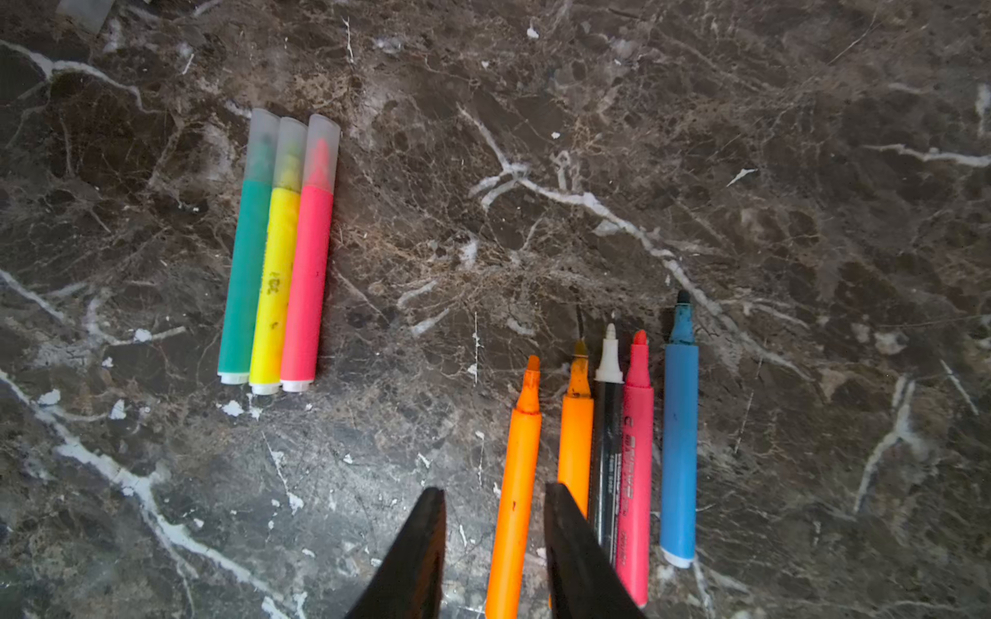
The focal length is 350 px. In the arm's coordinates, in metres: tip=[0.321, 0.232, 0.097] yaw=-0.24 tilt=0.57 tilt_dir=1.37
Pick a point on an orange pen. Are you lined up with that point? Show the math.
Orange pen: at (524, 424)
Spot straight below the gripper: (499, 430)
Error right in the image: about 0.012 m
Error up in the image: about 0.006 m
Image right, in the arm's axes = (cos(yaw), sin(yaw)) = (cos(-0.24), sin(-0.24)) = (0.971, -0.238)
Image up, in the arm's axes = (-sin(yaw), cos(yaw)) = (0.238, 0.971)
Move = error right * image right + error up * image up = 0.012 * (0.971, -0.238) + 0.006 * (0.238, 0.971) = (0.013, 0.003) m
Goal = tip + move = (0.321, 0.232) + (0.013, 0.003) = (0.334, 0.235) m
Distance to move = sqrt(0.013^2 + 0.003^2) = 0.013 m
Lined up (within 0.02 m)? 0.013 < 0.02, so yes
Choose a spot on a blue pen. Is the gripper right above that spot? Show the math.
Blue pen: at (679, 445)
Spot straight below the gripper: (499, 430)
Error right in the image: about 0.086 m
Error up in the image: about -0.003 m
Image right, in the arm's axes = (cos(yaw), sin(yaw)) = (cos(-0.24), sin(-0.24)) = (0.971, -0.238)
Image up, in the arm's axes = (-sin(yaw), cos(yaw)) = (0.238, 0.971)
Move = error right * image right + error up * image up = 0.086 * (0.971, -0.238) + (-0.003) * (0.238, 0.971) = (0.083, -0.023) m
Goal = tip + move = (0.321, 0.232) + (0.083, -0.023) = (0.404, 0.209) m
Distance to move = sqrt(0.083^2 + (-0.023)^2) = 0.086 m
Lined up (within 0.02 m)? 0.086 >= 0.02, so no
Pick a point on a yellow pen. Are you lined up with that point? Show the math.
Yellow pen: at (287, 183)
Spot straight below the gripper: (499, 430)
Error right in the image: about -0.111 m
Error up in the image: about 0.119 m
Image right, in the arm's axes = (cos(yaw), sin(yaw)) = (cos(-0.24), sin(-0.24)) = (0.971, -0.238)
Image up, in the arm's axes = (-sin(yaw), cos(yaw)) = (0.238, 0.971)
Move = error right * image right + error up * image up = -0.111 * (0.971, -0.238) + 0.119 * (0.238, 0.971) = (-0.079, 0.142) m
Goal = tip + move = (0.321, 0.232) + (-0.079, 0.142) = (0.242, 0.374) m
Distance to move = sqrt((-0.079)^2 + 0.142^2) = 0.162 m
Lined up (within 0.02 m)? 0.162 >= 0.02, so no
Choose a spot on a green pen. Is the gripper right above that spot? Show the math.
Green pen: at (263, 134)
Spot straight below the gripper: (499, 430)
Error right in the image: about -0.123 m
Error up in the image: about 0.143 m
Image right, in the arm's axes = (cos(yaw), sin(yaw)) = (cos(-0.24), sin(-0.24)) = (0.971, -0.238)
Image up, in the arm's axes = (-sin(yaw), cos(yaw)) = (0.238, 0.971)
Move = error right * image right + error up * image up = -0.123 * (0.971, -0.238) + 0.143 * (0.238, 0.971) = (-0.085, 0.168) m
Goal = tip + move = (0.321, 0.232) + (-0.085, 0.168) = (0.236, 0.400) m
Distance to move = sqrt((-0.085)^2 + 0.168^2) = 0.188 m
Lined up (within 0.02 m)? 0.188 >= 0.02, so no
